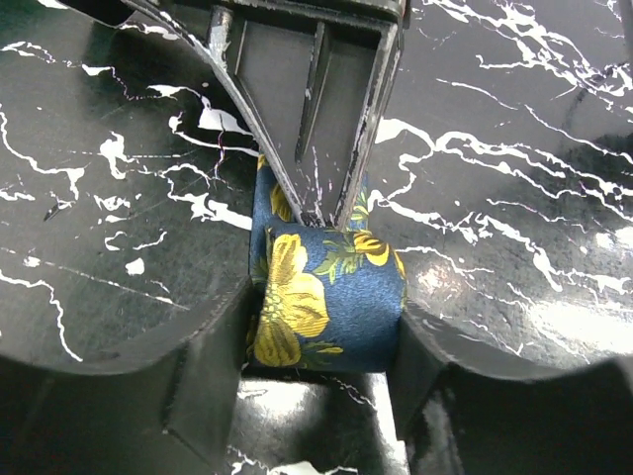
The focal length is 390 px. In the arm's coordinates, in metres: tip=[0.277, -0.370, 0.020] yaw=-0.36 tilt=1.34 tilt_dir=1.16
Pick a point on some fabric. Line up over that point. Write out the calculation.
Fabric: at (332, 286)
Spot straight below the gripper: (307, 299)
Error right in the picture ≈ -0.001 m
Error up in the picture ≈ -0.011 m, after correcting for the viewing angle (in raw pixels, the point is above the landing spot)
Picture right, in the arm's axes = (cos(yaw), sin(yaw)) = (cos(-0.36), sin(-0.36)) = (0.936, -0.352)
Picture up, in the arm's axes = (-sin(yaw), cos(yaw)) = (0.352, 0.936)
Move = error right · picture right + error up · picture up = -0.001 · (0.936, -0.352) + (-0.011) · (0.352, 0.936) = (-0.005, -0.010) m
New position = tip + move = (0.277, -0.370) + (-0.005, -0.010) = (0.272, -0.380) m
Distance to move = √((-0.005)² + (-0.010)²) = 0.011 m
Lined up before moving (within 0.02 m)? 0.011 < 0.02, so yes
